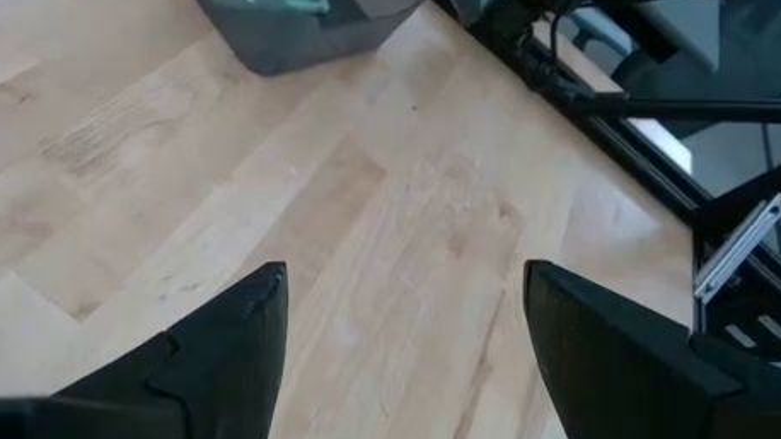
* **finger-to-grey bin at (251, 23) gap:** 35.1 centimetres.
